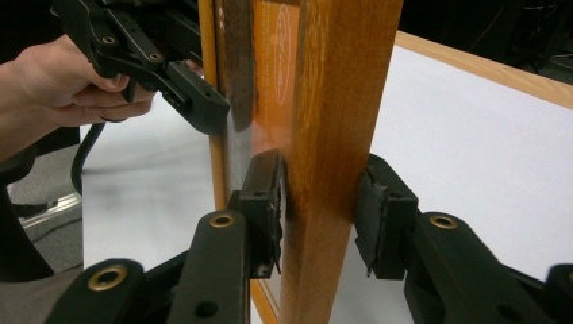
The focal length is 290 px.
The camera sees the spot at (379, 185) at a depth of 7.8 centimeters.
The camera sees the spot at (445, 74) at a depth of 40.6 centimeters.
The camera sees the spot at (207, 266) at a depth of 5.5 centimeters.
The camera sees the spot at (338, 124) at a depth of 7.4 centimeters.
